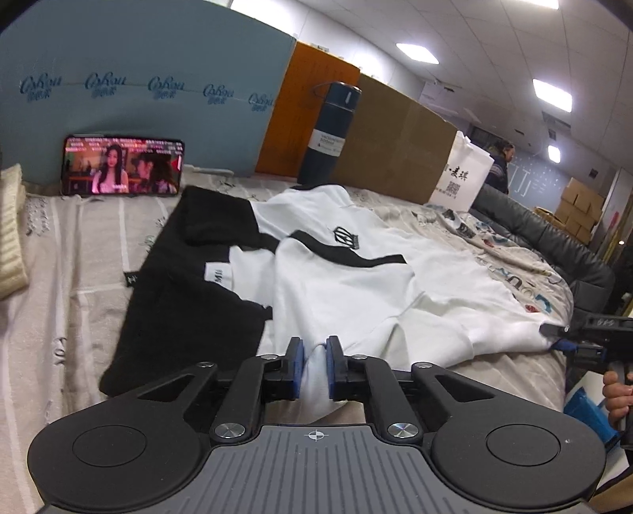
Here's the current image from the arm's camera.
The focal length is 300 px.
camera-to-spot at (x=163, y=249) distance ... 21 cm.
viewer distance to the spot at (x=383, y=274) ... 24 cm.
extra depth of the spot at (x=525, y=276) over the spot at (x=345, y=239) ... 22 cm.
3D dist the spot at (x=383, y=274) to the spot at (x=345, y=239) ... 10 cm.
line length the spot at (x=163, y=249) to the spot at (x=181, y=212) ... 7 cm.
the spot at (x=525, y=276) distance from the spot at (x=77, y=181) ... 80 cm.
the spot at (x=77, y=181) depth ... 24 cm.
